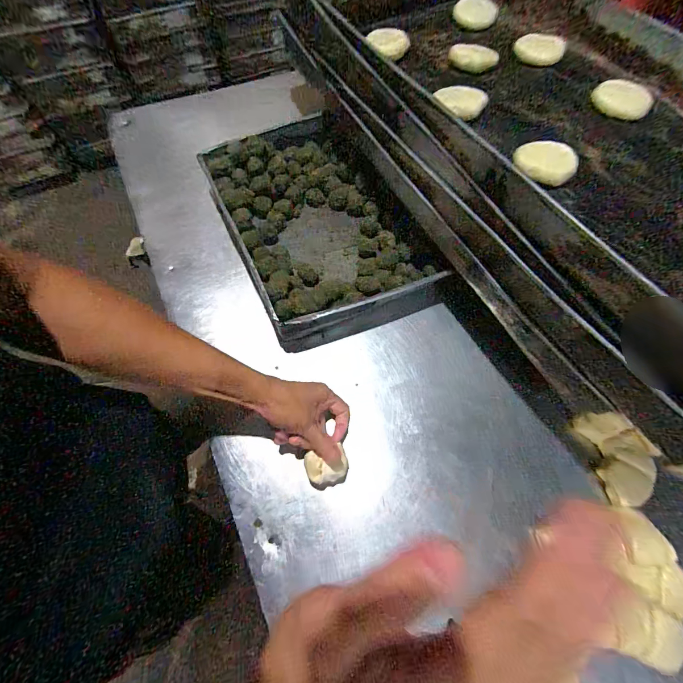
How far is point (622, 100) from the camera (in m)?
0.443
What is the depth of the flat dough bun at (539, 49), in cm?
52.0
